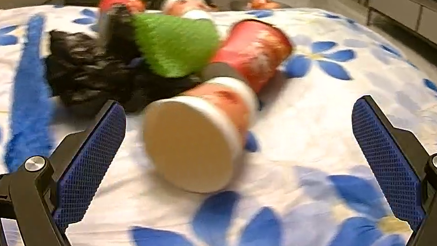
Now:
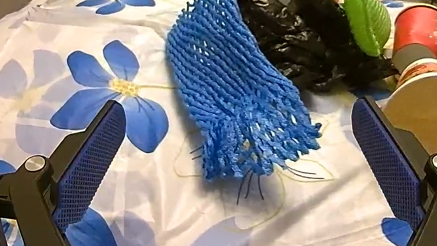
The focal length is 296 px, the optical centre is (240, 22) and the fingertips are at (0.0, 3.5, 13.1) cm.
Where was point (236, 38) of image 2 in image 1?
[36, 72]
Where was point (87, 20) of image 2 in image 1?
out of view
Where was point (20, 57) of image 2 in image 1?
out of view
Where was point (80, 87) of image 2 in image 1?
out of view
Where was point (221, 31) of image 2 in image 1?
[28, 66]
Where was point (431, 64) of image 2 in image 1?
[209, 85]
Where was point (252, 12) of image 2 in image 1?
[54, 49]
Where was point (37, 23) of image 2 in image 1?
out of view
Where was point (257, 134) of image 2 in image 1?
[21, 145]
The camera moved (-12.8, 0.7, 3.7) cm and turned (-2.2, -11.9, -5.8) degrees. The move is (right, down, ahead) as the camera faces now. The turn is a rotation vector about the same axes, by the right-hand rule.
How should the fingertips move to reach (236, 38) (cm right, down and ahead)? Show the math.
Same point in image 1: (36, 72)
Lens distortion: too large to triangulate
Depth: about 19.7 cm
Right of the camera = (x - centre x) * depth / focal length = (236 - 240) * 19.7 / 296 = -0.3 cm
Down from the camera = (y - centre y) * depth / focal length = (38 - 22) * 19.7 / 296 = 1.1 cm
From the fingertips = (right, down, depth) - fingertips = (-0.3, 1.1, 19.7) - (0.0, 3.5, 13.1) = (-0.3, -2.4, 6.6) cm
Would closing now pinch that exact spot? no
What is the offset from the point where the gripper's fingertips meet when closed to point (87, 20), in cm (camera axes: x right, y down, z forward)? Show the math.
Same point in image 1: out of view, so can't triangulate
Depth: about 26.9 cm
Right of the camera: about -15.4 cm
Down from the camera: about -0.3 cm
From the fingertips = (right, down, depth) - fingertips = (-15.4, -0.3, 26.9) - (0.0, 3.5, 13.1) = (-15.4, -3.8, 13.8) cm
Would closing now pinch that exact spot? no
